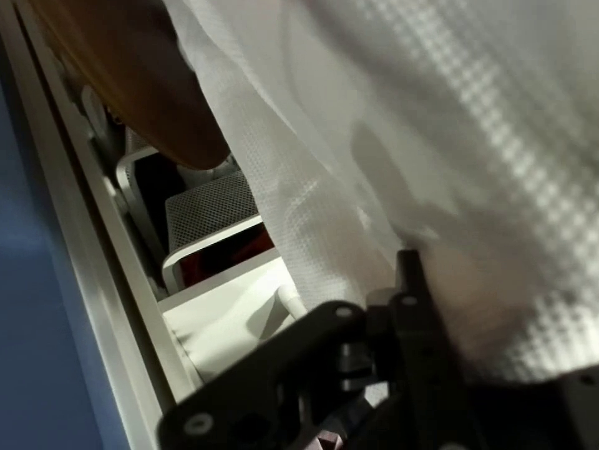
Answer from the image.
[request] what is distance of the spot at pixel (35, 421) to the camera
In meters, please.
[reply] About 0.238 m.
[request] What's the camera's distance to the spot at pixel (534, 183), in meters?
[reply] About 0.096 m.
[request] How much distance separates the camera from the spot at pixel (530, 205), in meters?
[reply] About 0.097 m.
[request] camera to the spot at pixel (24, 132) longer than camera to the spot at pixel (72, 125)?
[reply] No.
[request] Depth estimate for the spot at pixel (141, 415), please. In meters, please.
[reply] About 0.299 m.
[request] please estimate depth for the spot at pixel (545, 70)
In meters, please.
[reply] About 0.098 m.
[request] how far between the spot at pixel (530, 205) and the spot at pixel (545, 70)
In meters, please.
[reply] About 0.031 m.
